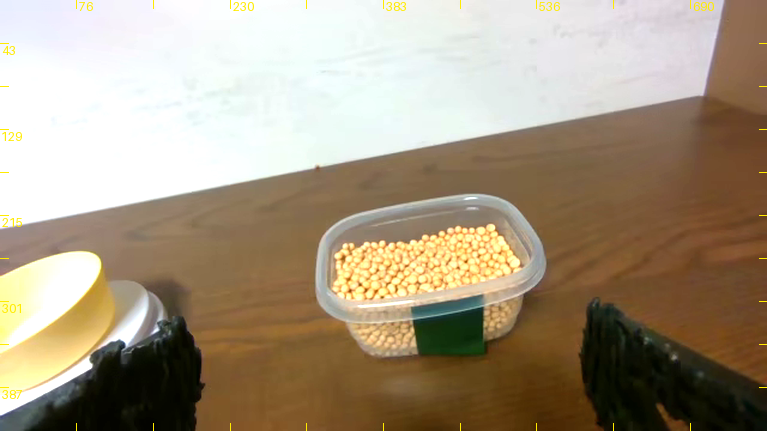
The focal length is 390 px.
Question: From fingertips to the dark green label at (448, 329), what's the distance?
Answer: 0.179 m.

